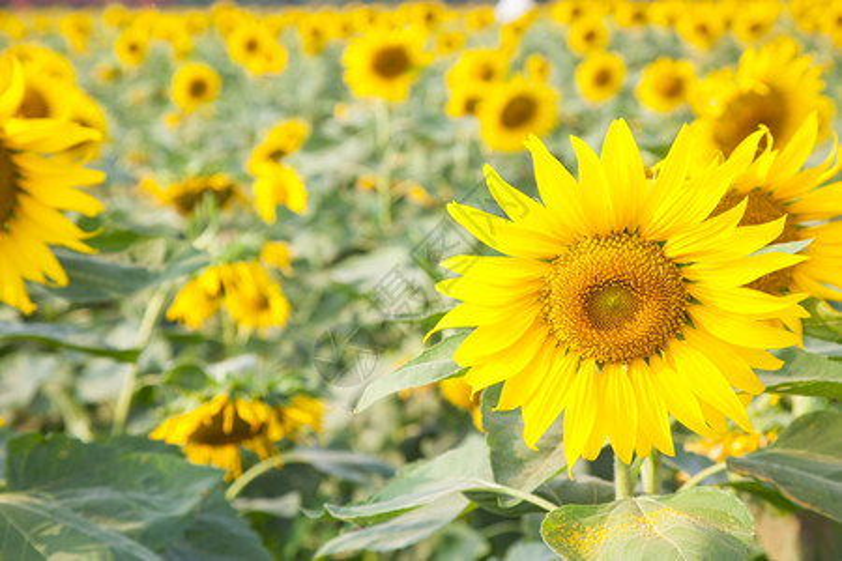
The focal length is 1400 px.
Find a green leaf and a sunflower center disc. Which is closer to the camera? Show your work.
Green leaf: at (113, 485), depth: about 87.0 cm
Sunflower center disc: at (614, 298), depth: about 69.8 cm
Compare the depths: 69.8 < 87.0
Answer: sunflower center disc
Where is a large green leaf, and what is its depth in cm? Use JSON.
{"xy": [517, 449], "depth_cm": 74.8}
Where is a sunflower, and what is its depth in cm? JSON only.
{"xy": [618, 300], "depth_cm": 69.6}
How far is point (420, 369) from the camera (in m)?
0.71
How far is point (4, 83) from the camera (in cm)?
88.4
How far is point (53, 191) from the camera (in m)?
0.92
